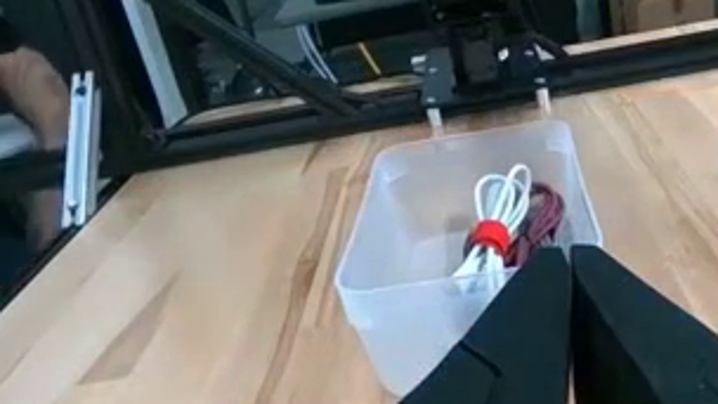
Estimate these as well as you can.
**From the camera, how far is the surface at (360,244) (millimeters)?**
427 millimeters

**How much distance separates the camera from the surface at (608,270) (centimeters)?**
9.3 centimeters

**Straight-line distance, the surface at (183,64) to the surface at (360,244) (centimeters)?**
357.7 centimeters

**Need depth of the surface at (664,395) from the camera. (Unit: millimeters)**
62 millimeters

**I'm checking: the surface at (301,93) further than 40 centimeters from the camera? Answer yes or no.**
Yes

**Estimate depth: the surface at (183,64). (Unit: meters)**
3.839 meters

